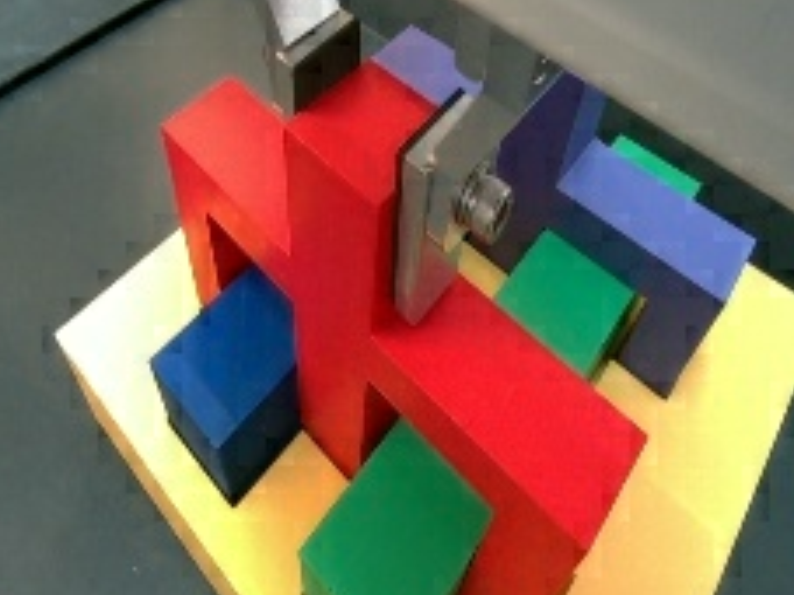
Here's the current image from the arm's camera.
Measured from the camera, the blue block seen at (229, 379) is 17.8 centimeters away.
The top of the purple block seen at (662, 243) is 9.5 centimeters above the table.
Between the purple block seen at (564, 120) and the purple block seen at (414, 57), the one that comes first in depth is the purple block seen at (564, 120).
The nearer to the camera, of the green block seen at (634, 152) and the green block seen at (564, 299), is the green block seen at (564, 299).
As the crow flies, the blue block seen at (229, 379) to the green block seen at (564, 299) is 12.1 centimeters.
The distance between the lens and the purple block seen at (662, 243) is 18.9 centimeters.
